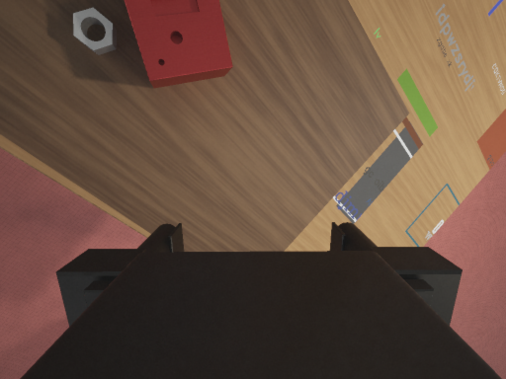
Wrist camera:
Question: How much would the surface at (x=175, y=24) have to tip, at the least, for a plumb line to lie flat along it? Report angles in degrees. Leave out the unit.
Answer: 90

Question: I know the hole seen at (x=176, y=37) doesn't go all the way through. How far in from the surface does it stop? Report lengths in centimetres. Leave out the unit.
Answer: 0.9

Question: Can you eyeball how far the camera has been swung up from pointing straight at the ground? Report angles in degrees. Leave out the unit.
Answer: 23

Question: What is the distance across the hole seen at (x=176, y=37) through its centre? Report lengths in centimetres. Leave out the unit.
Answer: 0.9

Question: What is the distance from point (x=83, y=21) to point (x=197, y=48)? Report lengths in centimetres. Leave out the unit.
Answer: 8.8

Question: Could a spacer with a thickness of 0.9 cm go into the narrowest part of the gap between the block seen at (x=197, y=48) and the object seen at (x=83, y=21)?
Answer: yes

